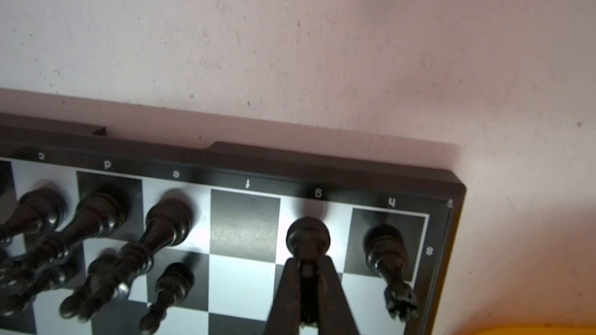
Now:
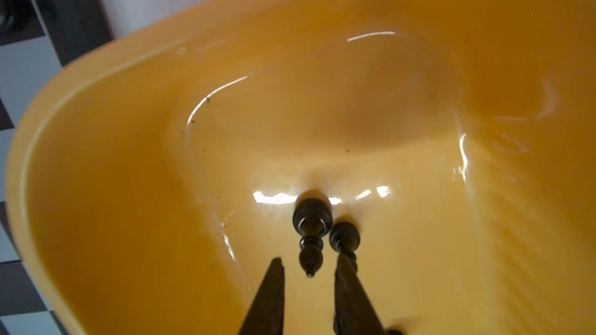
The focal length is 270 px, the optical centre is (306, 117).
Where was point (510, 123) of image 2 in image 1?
out of view
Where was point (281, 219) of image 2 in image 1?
out of view
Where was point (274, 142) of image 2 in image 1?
out of view
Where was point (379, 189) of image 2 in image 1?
out of view
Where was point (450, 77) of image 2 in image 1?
out of view
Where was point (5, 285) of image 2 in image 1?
out of view
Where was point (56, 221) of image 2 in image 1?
out of view
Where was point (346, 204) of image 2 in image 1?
out of view
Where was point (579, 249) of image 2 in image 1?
out of view
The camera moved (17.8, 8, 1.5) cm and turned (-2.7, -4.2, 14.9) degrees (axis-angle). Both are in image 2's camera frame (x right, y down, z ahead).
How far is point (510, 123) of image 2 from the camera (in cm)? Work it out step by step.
Same point in image 1: out of view, so can't triangulate
Estimated depth ≈ 10.0 cm
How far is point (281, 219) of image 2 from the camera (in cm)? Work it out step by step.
Same point in image 1: out of view, so can't triangulate
Estimated depth ≈ 13.9 cm
